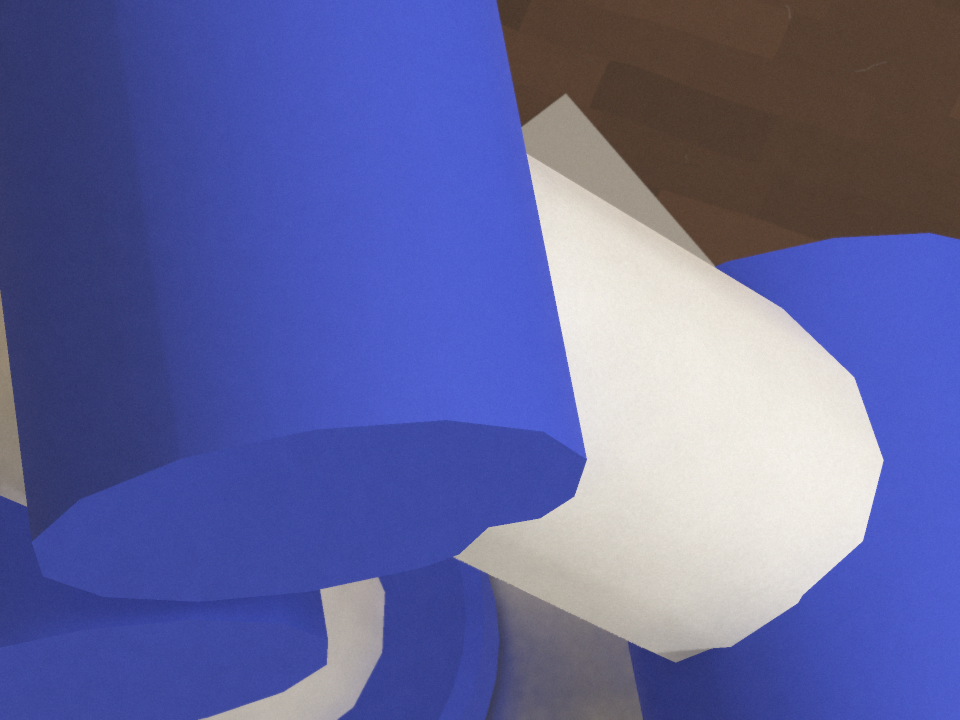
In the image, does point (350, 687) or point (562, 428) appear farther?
point (350, 687)

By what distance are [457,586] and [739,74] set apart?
17.0cm

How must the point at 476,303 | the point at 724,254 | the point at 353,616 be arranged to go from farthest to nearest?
1. the point at 724,254
2. the point at 353,616
3. the point at 476,303

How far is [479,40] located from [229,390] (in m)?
0.079

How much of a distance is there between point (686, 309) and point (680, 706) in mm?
79

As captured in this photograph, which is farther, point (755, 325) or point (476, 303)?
point (755, 325)

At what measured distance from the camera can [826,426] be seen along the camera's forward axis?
0.465 metres

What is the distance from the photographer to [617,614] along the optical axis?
46.9 cm

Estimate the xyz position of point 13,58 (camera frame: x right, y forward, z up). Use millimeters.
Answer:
(-73, 416, 47)

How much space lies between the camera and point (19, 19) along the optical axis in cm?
41.4

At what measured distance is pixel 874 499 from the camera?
1.548 ft

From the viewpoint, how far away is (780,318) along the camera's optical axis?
0.477m

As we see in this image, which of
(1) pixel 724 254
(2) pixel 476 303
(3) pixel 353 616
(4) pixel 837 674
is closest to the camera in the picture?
(2) pixel 476 303

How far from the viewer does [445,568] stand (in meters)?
0.662

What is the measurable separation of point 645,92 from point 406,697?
186mm

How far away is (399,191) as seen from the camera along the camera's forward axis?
1.298 feet

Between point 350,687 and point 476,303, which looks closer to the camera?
point 476,303

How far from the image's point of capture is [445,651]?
65.6 cm

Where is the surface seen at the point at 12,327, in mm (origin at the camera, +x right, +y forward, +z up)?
(-73, 413, 5)

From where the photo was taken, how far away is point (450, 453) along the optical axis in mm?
400

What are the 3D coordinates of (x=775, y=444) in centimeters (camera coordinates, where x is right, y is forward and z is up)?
(5.1, 45.7, -1.5)

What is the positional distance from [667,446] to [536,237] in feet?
0.148

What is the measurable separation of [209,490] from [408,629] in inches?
10.55
